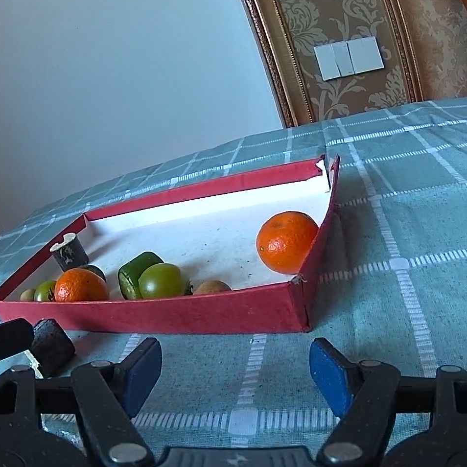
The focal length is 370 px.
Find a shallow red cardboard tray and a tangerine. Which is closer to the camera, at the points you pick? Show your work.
Shallow red cardboard tray: at (276, 306), depth: about 19.0 cm
Tangerine: at (284, 239), depth: about 23.5 cm
Depths: 19.0 < 23.5
Answer: shallow red cardboard tray
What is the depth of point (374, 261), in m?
0.23
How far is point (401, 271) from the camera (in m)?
0.21
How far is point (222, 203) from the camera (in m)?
0.38
